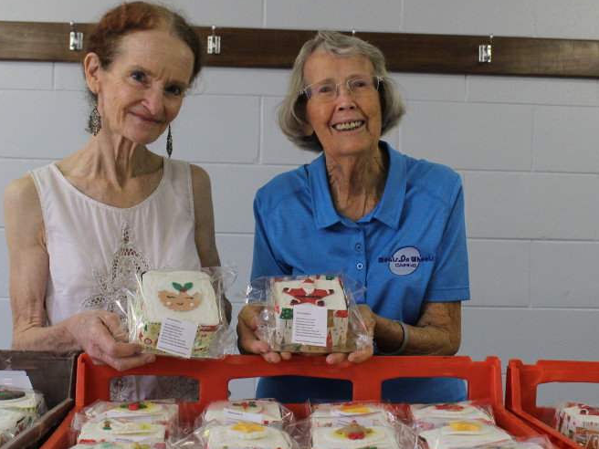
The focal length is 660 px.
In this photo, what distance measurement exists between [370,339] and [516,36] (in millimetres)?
1998

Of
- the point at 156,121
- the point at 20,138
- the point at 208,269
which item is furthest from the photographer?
the point at 20,138

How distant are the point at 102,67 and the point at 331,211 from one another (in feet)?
2.22

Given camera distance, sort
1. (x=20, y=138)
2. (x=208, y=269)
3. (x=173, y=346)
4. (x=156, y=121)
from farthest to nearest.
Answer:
(x=20, y=138), (x=156, y=121), (x=208, y=269), (x=173, y=346)

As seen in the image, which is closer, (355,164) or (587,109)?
(355,164)

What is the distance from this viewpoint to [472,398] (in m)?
1.16

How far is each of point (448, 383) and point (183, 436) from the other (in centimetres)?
83

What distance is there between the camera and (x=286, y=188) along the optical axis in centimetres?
172

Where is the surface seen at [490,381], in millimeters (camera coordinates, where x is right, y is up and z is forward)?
(332, -273, 1150)

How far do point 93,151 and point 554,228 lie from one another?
193 cm

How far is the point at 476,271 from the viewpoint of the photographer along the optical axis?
2.76 metres

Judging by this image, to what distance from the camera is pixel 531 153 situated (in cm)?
277

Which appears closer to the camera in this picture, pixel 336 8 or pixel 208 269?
pixel 208 269

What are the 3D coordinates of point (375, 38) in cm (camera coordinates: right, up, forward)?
(31, 75, 269)

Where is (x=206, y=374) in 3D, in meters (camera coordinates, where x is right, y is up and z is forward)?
(-0.16, -0.26, 1.13)

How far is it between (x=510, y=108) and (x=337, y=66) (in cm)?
137

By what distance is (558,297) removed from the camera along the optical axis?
2.77 metres

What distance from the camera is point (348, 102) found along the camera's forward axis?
160 cm

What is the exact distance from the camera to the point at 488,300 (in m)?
2.76

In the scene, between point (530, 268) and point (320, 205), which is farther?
point (530, 268)

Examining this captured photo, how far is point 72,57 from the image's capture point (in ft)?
8.55

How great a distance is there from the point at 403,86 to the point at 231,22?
2.44ft

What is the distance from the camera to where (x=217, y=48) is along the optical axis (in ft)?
8.66
